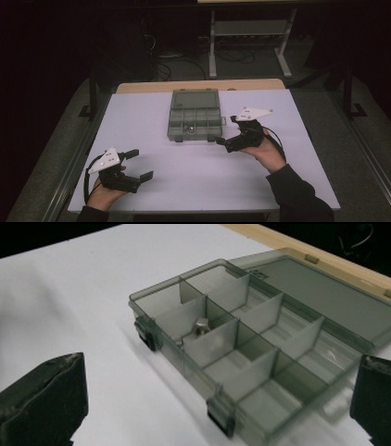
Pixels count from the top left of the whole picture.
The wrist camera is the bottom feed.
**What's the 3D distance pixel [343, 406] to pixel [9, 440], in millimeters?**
197 mm

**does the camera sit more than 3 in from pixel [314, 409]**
yes

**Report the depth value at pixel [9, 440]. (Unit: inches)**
2 in

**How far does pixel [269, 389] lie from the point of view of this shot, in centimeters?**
24 cm

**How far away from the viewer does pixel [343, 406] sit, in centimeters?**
19 cm

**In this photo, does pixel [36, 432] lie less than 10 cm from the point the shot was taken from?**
yes

